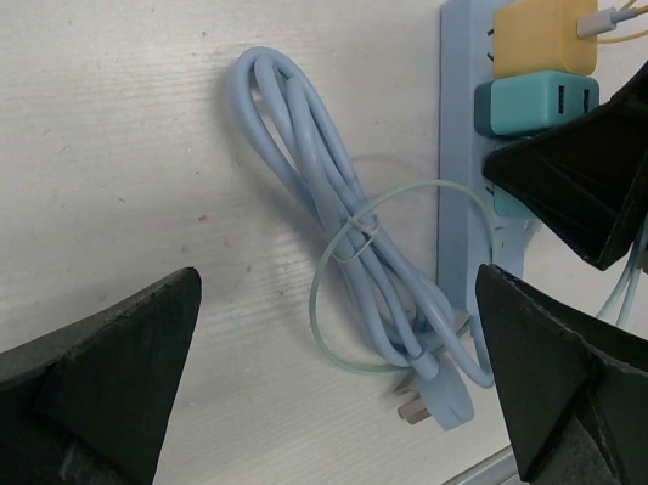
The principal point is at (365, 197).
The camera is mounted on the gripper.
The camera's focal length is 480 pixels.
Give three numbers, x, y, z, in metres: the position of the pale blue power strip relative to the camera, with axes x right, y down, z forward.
[0.050, -0.028, 0.249]
